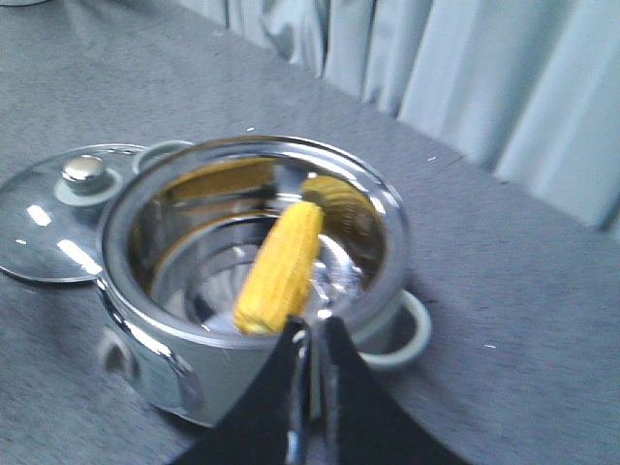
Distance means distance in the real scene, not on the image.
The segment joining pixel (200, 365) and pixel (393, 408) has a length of 249 millimetres.
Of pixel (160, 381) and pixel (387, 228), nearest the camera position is pixel (160, 381).
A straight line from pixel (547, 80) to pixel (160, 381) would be 525 millimetres long.
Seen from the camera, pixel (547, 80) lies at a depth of 563 millimetres.
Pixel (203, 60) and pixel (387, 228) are 630 millimetres apart.
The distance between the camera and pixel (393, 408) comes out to 77 millimetres.
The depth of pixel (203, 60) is 877 millimetres.
